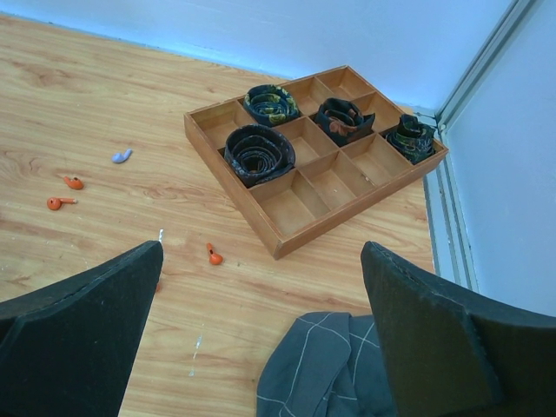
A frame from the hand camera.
1. what depth is the point at x=227, y=326 at
(in mm) Return JSON.
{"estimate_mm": 387}
2. farther from camera: the point at x=524, y=127 than the point at x=134, y=260? Return JSON.
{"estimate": true}
3. Where along the depth axis is the point at x=135, y=52, counting from the camera? (in mm) Return JSON.
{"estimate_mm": 664}
4. Find the depth of the point at x=269, y=354. (in mm) Return JSON.
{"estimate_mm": 375}
5. Give me the direct distance from the point at x=429, y=189 to the point at x=524, y=127. (in mm) Return JSON.
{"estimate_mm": 162}
6. Quick one: depth of the point at x=46, y=117? (in mm) Return JSON.
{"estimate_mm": 529}
